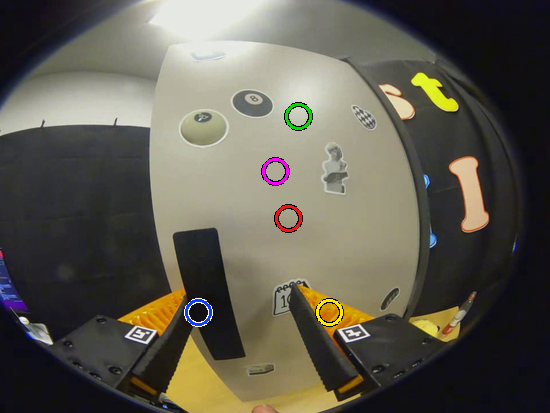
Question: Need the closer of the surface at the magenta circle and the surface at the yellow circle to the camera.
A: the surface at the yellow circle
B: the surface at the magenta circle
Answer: A

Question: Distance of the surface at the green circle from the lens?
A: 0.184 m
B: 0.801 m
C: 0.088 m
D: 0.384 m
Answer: A

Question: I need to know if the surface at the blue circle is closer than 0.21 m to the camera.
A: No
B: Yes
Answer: B

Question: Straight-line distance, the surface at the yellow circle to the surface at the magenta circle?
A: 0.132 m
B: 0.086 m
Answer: A

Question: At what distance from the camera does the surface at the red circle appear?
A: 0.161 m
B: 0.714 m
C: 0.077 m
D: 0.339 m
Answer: A

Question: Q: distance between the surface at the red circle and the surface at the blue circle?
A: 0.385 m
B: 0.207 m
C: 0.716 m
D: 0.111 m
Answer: D

